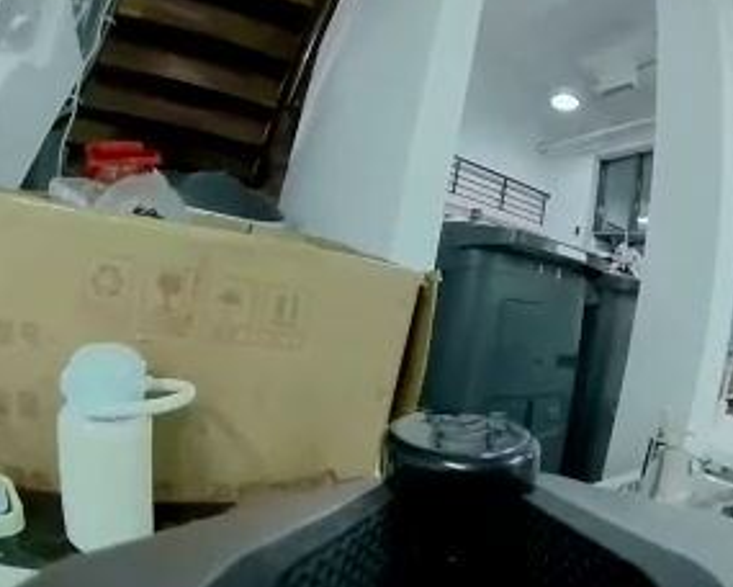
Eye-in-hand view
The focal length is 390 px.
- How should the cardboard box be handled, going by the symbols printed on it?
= Keep it upright and dry, and handle it gently because its contents may be fragile.
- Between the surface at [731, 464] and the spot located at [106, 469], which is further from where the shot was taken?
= surface at [731, 464]
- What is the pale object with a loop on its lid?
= It is a water bottle with a carrying loop.
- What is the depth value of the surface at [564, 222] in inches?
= 275.9
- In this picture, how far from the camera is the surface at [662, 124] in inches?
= 38.8
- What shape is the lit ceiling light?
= Round
